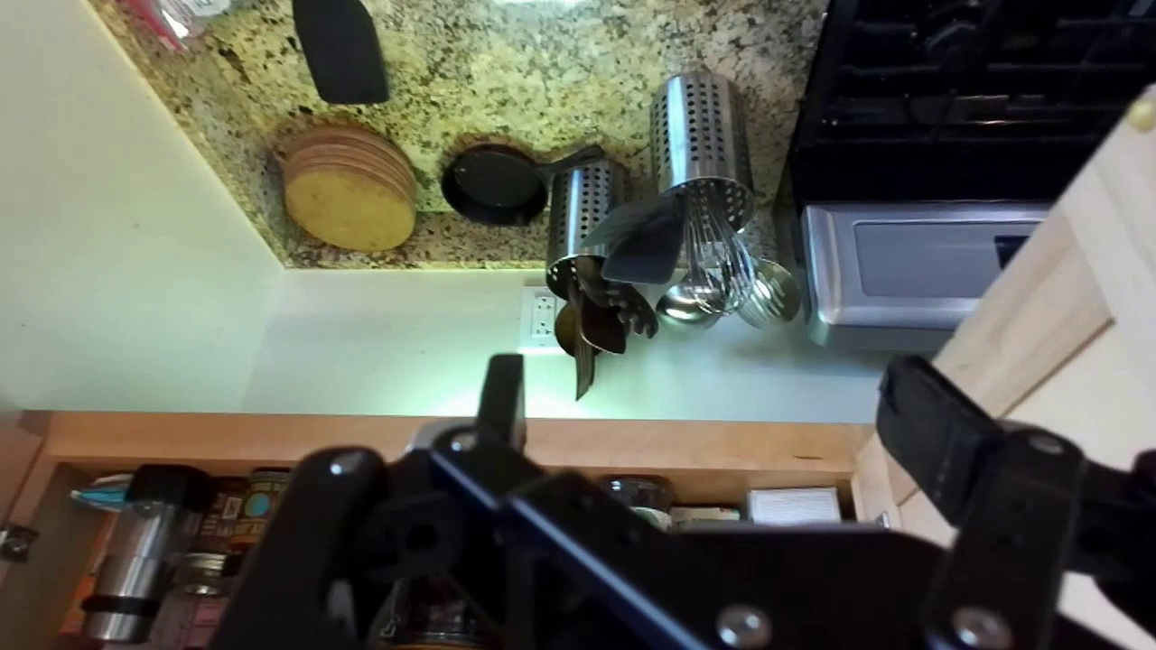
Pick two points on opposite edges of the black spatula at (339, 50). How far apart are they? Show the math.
Actual span: about 9.8 cm
Edges: (306, 61), (378, 39)
Apparent span = sqrt((378 - 306)^2 + (61 - 39)^2) = 75 px
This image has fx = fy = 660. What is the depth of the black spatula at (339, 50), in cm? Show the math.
Distance = focal length * actual span / apparent span = 660 * 9.8 / 75 = 86.2 cm
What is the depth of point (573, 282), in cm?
88.9
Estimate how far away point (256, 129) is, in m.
0.94
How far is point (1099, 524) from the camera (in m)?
0.11
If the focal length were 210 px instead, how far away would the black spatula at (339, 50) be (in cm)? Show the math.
Distance = focal length * actual span / apparent span = 210 * 9.8 / 75 = 27.4 cm
